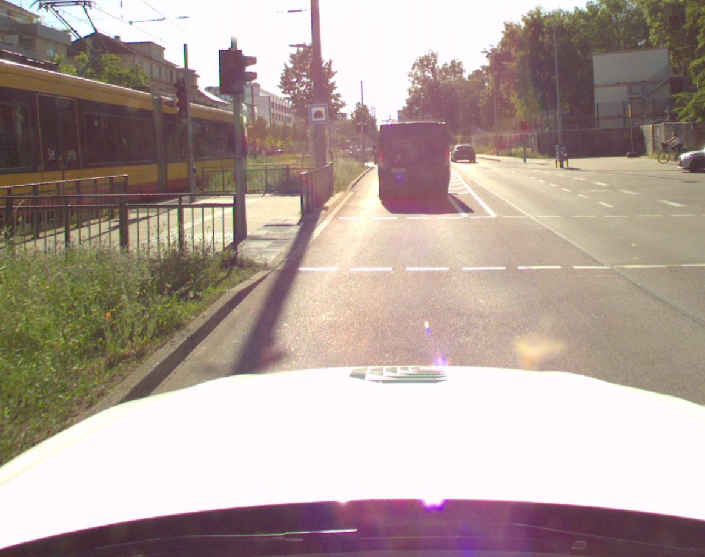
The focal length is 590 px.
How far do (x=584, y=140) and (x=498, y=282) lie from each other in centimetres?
4116

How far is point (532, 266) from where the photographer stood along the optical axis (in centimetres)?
741

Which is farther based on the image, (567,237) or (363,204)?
(363,204)

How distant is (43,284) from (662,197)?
48.3ft

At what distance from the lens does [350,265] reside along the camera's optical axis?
25.6 ft

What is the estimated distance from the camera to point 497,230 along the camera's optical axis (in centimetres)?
1038

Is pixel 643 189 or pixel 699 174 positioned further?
pixel 699 174

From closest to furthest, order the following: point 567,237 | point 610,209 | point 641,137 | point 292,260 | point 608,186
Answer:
point 292,260 < point 567,237 < point 610,209 < point 608,186 < point 641,137

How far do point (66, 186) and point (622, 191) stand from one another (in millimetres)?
14749

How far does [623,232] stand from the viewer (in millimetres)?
9772

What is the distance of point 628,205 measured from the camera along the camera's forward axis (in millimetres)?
13711

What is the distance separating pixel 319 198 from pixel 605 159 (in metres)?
29.1

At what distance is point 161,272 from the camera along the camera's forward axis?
573 centimetres

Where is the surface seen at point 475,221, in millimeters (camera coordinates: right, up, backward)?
(2487, 1110, -11658)

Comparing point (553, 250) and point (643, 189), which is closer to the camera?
point (553, 250)

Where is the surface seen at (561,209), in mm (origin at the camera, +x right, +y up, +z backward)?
(4801, 1502, -13108)

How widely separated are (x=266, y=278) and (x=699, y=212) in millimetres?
9924

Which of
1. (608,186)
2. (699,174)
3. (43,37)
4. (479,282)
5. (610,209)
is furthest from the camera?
(43,37)

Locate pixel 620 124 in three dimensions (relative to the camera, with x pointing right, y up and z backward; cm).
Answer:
(2301, 1268, -4734)

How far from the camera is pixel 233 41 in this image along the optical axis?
31.2 feet

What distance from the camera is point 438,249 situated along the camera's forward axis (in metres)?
8.68

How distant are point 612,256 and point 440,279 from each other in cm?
277

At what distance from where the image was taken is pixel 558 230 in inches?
404
